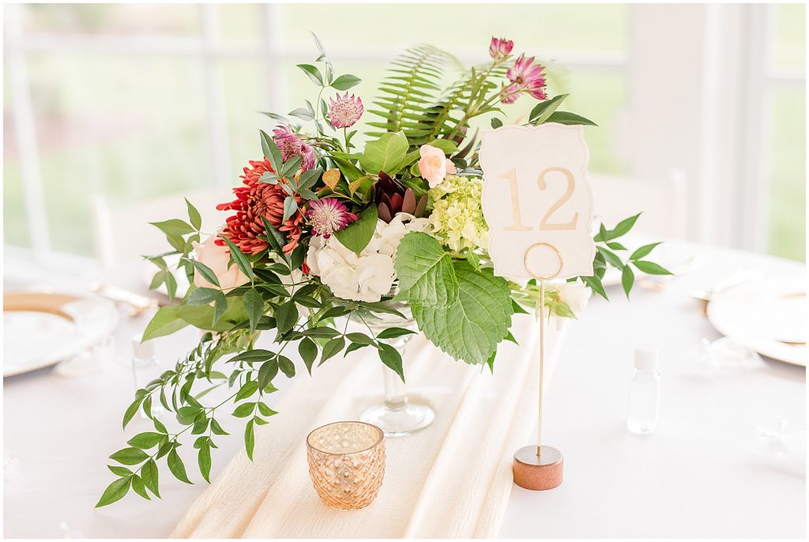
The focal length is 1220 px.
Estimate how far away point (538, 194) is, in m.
1.113
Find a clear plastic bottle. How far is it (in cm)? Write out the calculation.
Position in the image: (645, 393)
Opposite edges: (641, 434), (648, 348)
Span in pixels = sqrt((648 - 641)^2 + (434 - 348)^2) = 86 px
Actual span: about 8.8 cm
Depth = focal length * actual span / span in pixels = 1220 * 8.8 / 86 = 124.8 cm
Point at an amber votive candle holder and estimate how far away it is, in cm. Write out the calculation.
Position in the image: (346, 464)
Opposite edges: (344, 421), (348, 509)
Span in pixels = sqrt((348 - 344)^2 + (509 - 421)^2) = 88 px
Actual span: about 8.0 cm
Depth = focal length * actual span / span in pixels = 1220 * 8.0 / 88 = 110.9 cm
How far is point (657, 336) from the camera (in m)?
1.484
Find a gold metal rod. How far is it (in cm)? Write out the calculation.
Position in the image: (541, 363)
Opposite edges: (538, 455), (543, 280)
Span in pixels = sqrt((543 - 538)^2 + (455 - 280)^2) = 175 px
Actual span: about 16.8 cm
Depth = focal length * actual span / span in pixels = 1220 * 16.8 / 175 = 117.1 cm
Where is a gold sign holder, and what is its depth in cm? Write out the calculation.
Position in the image: (538, 456)
Opposite edges: (538, 487), (543, 242)
Span in pixels = sqrt((543 - 538)^2 + (487 - 242)^2) = 245 px
Actual span: about 23.4 cm
Depth = focal length * actual span / span in pixels = 1220 * 23.4 / 245 = 116.5 cm
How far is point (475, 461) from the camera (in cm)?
120.1
